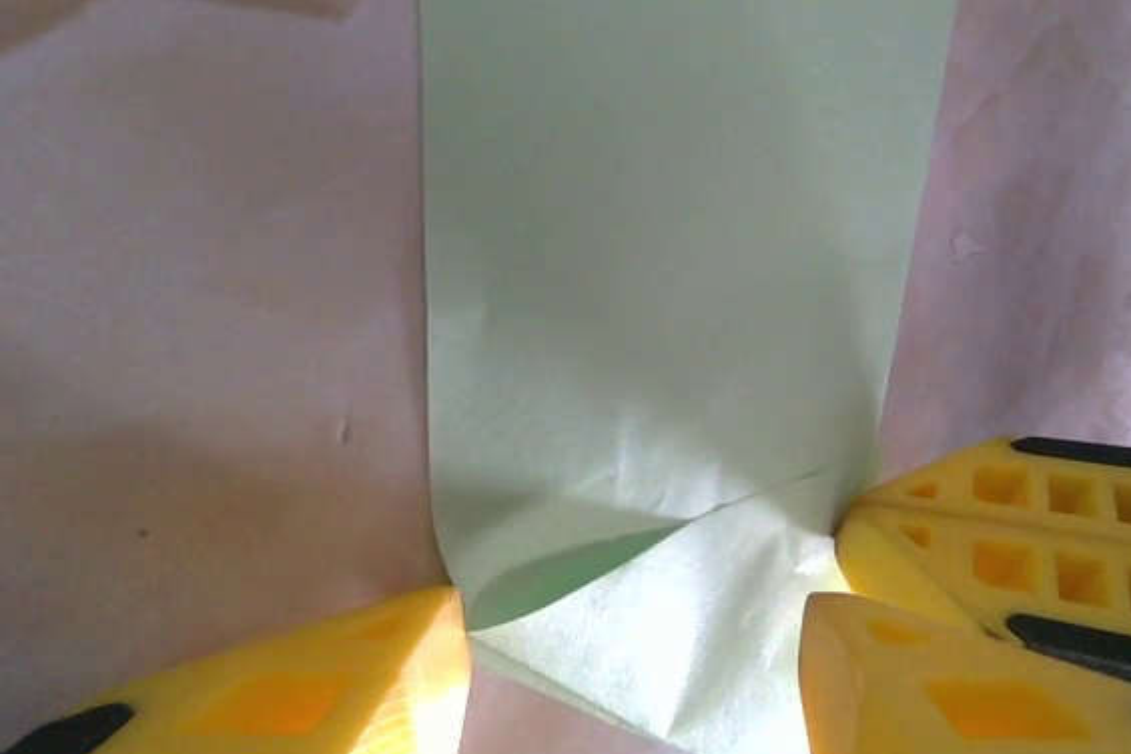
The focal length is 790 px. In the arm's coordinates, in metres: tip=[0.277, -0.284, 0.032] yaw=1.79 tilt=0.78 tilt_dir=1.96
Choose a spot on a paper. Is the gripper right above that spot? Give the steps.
Paper: at (684, 53)
Where the gripper would land: (541, 564)
Gap right in the picture ≈ 0.023 m
Gap up in the picture ≈ 0.066 m
Picture right, in the arm's axes = (cos(yaw), sin(yaw)) = (cos(1.79), sin(1.79)) = (-0.217, 0.976)
Picture up, in the arm's axes = (-sin(yaw), cos(yaw)) = (-0.976, -0.217)
Move = gap right × picture right + gap up × picture up = 0.023 × (-0.217, 0.976) + 0.066 × (-0.976, -0.217) = (-0.069, 0.008) m
Goal = tip + move = (0.277, -0.284) + (-0.069, 0.008) = (0.208, -0.276) m
Length of the move = √((-0.069)² + 0.008²) = 0.069 m
Lined up (within 0.02 m)? 0.069 ≥ 0.02, so no
